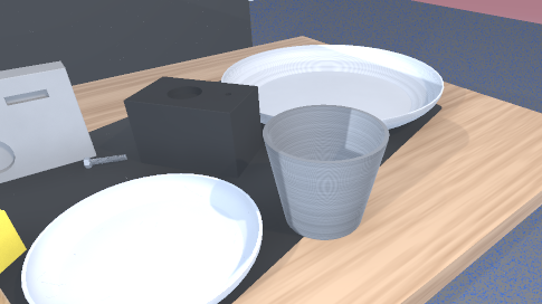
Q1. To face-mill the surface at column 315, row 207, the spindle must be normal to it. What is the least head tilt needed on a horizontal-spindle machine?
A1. 10°.

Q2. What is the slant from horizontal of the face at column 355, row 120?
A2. 80°.

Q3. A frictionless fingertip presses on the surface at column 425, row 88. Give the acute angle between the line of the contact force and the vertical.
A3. 37°.

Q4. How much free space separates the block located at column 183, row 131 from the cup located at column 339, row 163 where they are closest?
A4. 2 inches.

